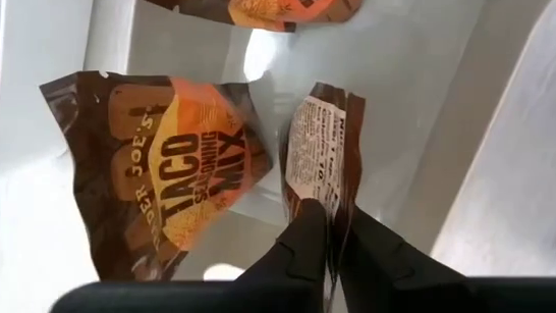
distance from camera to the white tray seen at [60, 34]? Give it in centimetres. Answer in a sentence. The distance between the lens and the white tray seen at [60, 34] is 18.5 centimeters.
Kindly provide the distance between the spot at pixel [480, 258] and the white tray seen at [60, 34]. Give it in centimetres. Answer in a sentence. The direct distance between the spot at pixel [480, 258] and the white tray seen at [60, 34] works out to 27.4 centimeters.
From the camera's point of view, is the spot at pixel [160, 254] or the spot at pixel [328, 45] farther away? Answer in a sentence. Comparing the spot at pixel [160, 254] and the spot at pixel [328, 45], the more distant object is the spot at pixel [328, 45].
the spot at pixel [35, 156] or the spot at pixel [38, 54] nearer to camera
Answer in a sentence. Of the spot at pixel [35, 156] and the spot at pixel [38, 54], the camera is closer to the spot at pixel [38, 54].
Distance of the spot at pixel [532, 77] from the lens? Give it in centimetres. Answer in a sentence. The z-distance from the camera to the spot at pixel [532, 77] is 16.4 centimeters.
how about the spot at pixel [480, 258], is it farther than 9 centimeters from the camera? Yes
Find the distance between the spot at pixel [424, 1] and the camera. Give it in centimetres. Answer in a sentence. The spot at pixel [424, 1] has a depth from the camera of 16.4 centimeters.
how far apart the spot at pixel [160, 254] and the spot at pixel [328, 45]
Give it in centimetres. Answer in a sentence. The spot at pixel [160, 254] and the spot at pixel [328, 45] are 13.3 centimeters apart.
